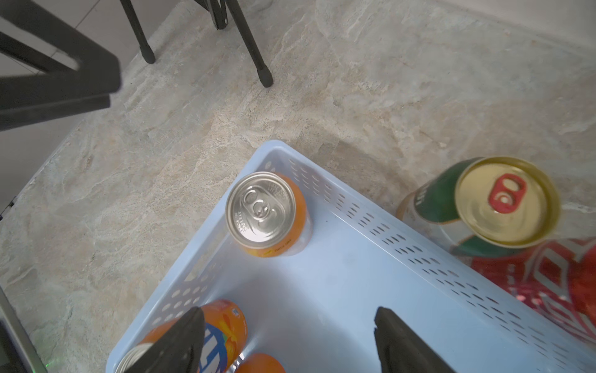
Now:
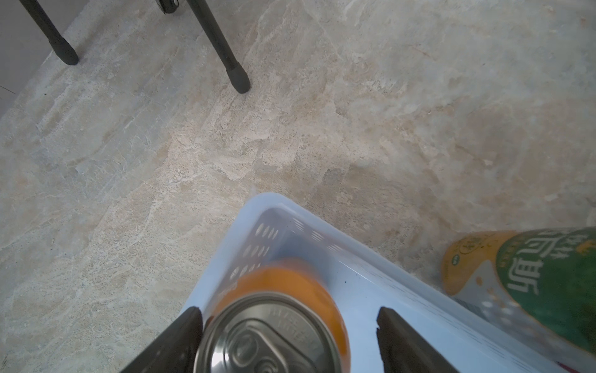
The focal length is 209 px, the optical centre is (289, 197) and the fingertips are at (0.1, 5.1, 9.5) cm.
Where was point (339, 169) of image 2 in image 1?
[331, 144]
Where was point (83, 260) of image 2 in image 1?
[148, 195]
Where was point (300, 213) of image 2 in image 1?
[294, 154]
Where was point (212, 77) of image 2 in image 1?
[246, 75]
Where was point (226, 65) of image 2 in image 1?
[257, 66]
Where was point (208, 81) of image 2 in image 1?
[243, 78]
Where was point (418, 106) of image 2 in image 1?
[394, 101]
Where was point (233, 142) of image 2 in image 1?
[257, 122]
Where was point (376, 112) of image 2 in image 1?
[362, 105]
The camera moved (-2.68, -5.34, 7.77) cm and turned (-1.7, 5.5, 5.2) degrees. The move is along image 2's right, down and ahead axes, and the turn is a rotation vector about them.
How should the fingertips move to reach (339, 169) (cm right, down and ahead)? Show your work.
In image 1: (331, 144)
Lens distortion: small, but non-square pixels can throw off triangulation
Estimated depth ≈ 20.7 cm
Right of the camera ≈ 5.0 cm
Down from the camera ≈ -2.5 cm
From the fingertips = (right, down, depth) - fingertips = (5.0, -2.5, 20.7) - (0.1, 5.1, 9.5) = (4.9, -7.6, 11.2) cm
Between the fingers? no
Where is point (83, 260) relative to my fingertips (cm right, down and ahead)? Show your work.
In image 1: (148, 195)
Lens distortion: small, but non-square pixels can throw off triangulation
Estimated depth ≈ 22.3 cm
Right of the camera ≈ -22.0 cm
Down from the camera ≈ 6.2 cm
From the fingertips = (right, down, depth) - fingertips = (-22.0, 6.2, 22.3) - (0.1, 5.1, 9.5) = (-22.1, 1.1, 12.8) cm
Between the fingers? no
